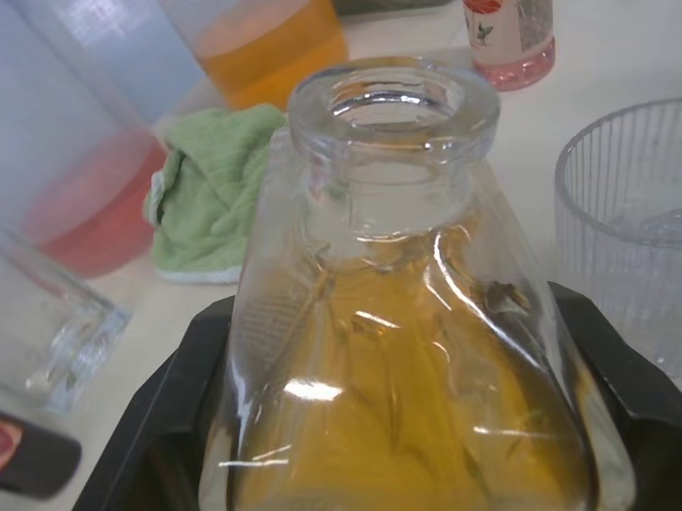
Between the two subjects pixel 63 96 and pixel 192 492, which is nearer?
pixel 192 492

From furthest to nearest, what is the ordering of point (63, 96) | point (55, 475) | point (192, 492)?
1. point (63, 96)
2. point (55, 475)
3. point (192, 492)

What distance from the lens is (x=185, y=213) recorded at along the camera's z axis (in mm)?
349

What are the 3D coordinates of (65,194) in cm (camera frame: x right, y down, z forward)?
(-22.3, -4.8, 33.9)

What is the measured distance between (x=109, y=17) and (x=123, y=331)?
1.616ft

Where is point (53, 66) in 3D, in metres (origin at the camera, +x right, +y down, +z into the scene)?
(-0.218, -0.142, 0.318)

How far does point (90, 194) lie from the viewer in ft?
1.145

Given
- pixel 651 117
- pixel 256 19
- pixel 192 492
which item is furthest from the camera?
pixel 256 19

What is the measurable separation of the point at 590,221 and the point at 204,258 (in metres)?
0.282

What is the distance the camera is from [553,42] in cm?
32.3

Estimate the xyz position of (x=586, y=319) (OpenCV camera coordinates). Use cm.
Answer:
(3.9, 1.0, 6.5)

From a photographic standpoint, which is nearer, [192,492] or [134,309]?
[192,492]

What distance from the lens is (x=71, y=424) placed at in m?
0.313

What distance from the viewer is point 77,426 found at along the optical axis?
0.309m

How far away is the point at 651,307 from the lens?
0.146 meters

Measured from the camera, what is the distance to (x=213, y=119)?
0.365 meters

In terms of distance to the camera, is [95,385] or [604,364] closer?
[604,364]

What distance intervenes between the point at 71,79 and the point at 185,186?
0.387 feet

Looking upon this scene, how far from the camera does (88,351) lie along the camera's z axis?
331mm

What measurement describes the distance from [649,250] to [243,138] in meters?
0.291

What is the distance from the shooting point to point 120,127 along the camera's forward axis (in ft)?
1.201

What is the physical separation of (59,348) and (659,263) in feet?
1.214

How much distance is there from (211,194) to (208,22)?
17.5 cm
